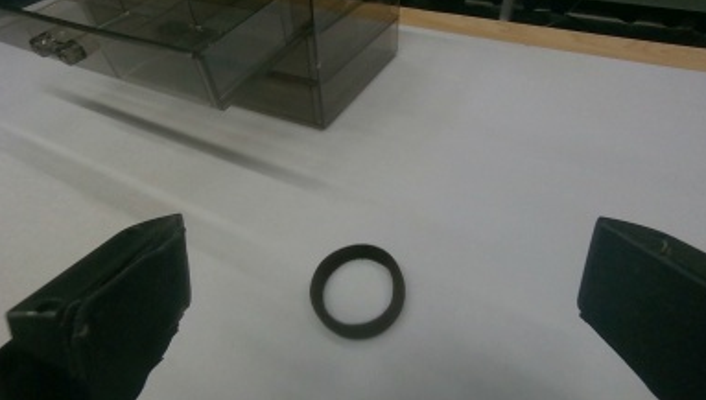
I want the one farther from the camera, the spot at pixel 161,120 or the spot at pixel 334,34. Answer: The spot at pixel 161,120
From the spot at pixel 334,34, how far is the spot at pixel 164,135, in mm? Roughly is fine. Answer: 147 mm
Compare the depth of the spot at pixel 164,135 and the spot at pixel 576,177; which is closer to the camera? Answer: The spot at pixel 576,177
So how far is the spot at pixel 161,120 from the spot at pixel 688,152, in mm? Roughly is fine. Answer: 372 mm
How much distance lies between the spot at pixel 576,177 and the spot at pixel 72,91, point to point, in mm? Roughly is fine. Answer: 410 mm
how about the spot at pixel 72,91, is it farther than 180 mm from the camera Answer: Yes
